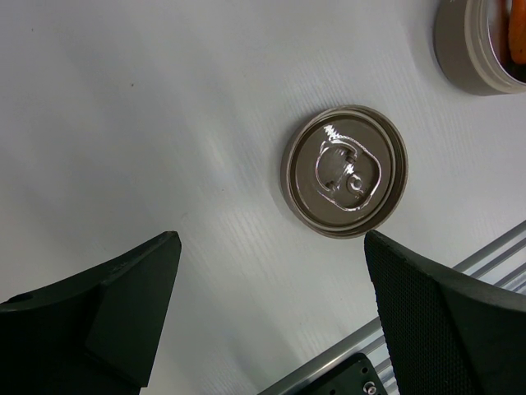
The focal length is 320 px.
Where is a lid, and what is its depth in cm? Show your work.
Pixel: (343, 168)
Opposite edges: (299, 217), (392, 124)
Span in pixels = sqrt((392 - 299)^2 + (217 - 124)^2) = 132 px
Physical span: about 11.6 cm
Depth = focal length * physical span / span in pixels = 320 * 11.6 / 132 = 28.1 cm
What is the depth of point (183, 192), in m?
0.262
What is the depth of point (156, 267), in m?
0.121
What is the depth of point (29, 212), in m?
0.237
